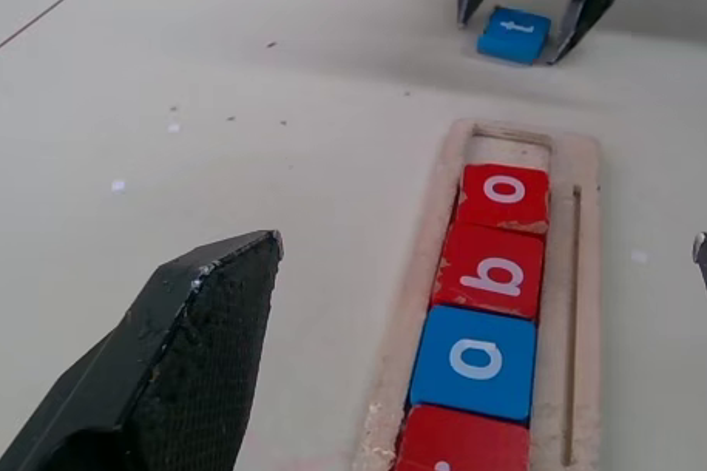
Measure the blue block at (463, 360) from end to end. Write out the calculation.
True span ≈ 3.1 cm
Edge pixels: (419, 353), (533, 372)
Apparent span = sqrt((533 - 419)^2 + (372 - 353)^2) = 116 px
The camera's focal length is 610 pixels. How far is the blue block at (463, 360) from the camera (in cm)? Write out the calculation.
Depth = focal length * true span / apparent span = 610 * 3.1 / 116 = 16.3 cm
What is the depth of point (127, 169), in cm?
21.8
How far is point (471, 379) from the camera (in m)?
0.162
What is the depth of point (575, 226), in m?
0.212
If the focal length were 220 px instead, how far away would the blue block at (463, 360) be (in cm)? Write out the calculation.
Depth = focal length * true span / apparent span = 220 * 3.1 / 116 = 5.9 cm
